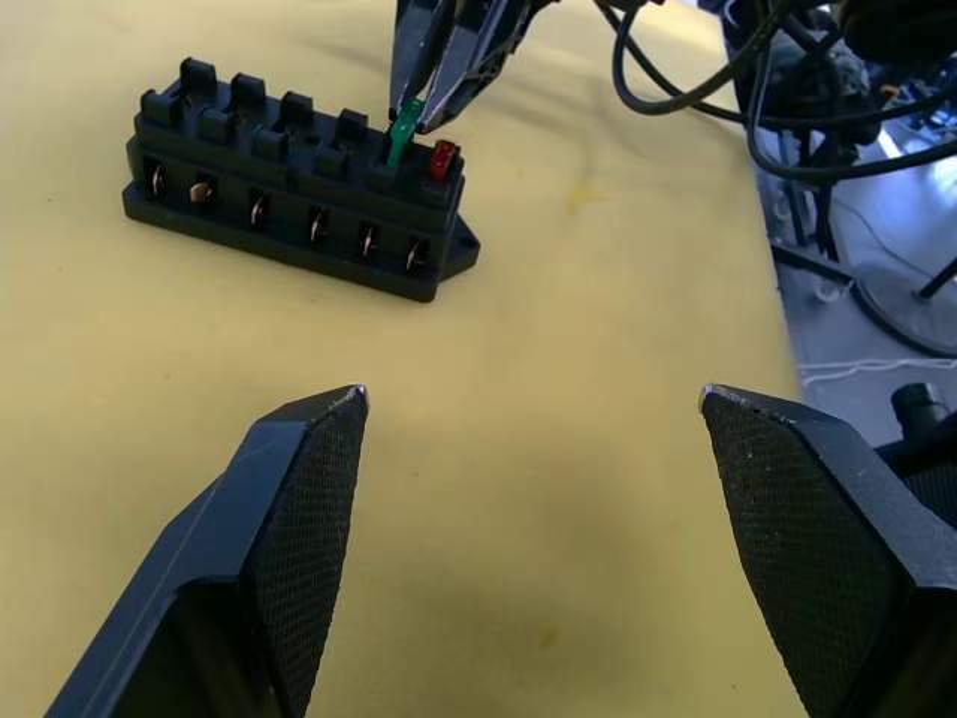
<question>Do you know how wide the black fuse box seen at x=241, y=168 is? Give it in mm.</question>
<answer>47 mm</answer>
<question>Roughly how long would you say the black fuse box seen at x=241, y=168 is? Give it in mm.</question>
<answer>101 mm</answer>
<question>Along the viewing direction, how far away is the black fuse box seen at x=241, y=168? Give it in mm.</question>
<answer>167 mm</answer>
